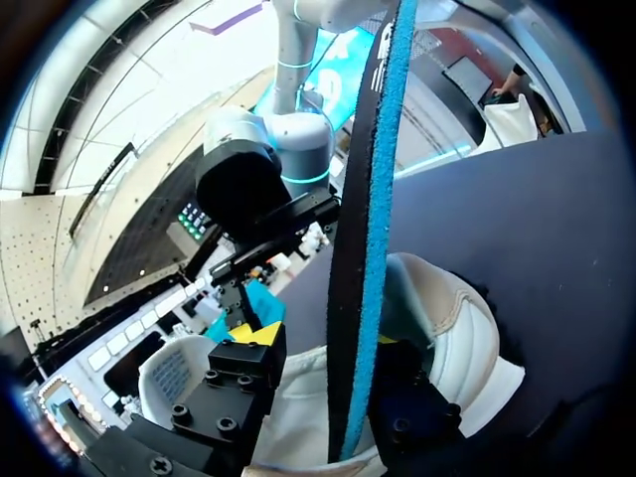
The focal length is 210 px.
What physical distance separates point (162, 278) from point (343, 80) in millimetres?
7689

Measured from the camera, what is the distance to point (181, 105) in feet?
12.061

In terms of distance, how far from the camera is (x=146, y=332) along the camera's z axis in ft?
13.649

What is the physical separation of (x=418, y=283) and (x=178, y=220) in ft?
25.931

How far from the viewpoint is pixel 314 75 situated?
110.8cm

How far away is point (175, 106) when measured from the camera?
3.597 metres

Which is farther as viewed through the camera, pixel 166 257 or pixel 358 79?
pixel 166 257

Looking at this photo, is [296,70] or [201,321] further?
[201,321]

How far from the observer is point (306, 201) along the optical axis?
180 millimetres

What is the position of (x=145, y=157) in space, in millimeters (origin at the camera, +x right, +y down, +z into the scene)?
(-4532, -2283, 3854)

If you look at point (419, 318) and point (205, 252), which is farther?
point (205, 252)

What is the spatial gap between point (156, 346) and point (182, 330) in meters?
1.009

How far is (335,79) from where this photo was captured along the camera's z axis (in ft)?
3.589

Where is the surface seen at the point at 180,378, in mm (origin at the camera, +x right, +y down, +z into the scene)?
(-78, 77, 83)

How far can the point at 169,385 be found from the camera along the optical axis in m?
0.073

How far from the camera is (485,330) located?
0.065m

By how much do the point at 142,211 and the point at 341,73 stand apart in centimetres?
639.4

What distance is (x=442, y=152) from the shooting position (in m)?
2.940

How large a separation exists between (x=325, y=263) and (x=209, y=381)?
66.4cm

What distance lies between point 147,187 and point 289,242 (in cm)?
647.1

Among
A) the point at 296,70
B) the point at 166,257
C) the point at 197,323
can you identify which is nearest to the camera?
the point at 296,70

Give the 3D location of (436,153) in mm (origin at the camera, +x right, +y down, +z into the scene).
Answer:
(2165, -1617, 3087)

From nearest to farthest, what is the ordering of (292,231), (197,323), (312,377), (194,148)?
(312,377) → (292,231) → (194,148) → (197,323)
